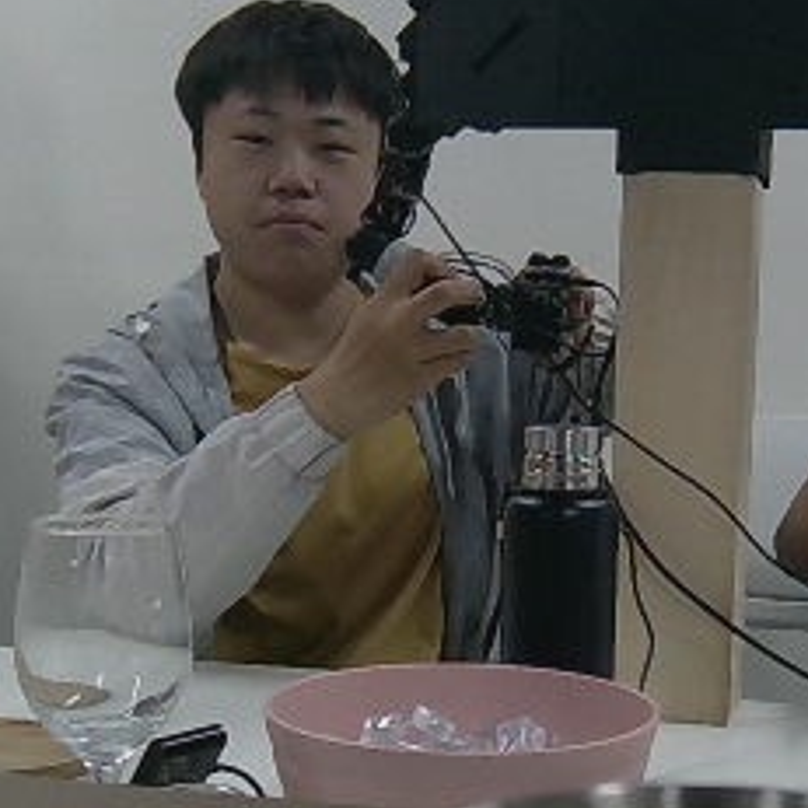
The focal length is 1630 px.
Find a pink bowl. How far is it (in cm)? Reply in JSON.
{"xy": [508, 690], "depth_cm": 88.8}
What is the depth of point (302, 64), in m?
1.269
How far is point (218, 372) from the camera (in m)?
1.477
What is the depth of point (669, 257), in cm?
115.4
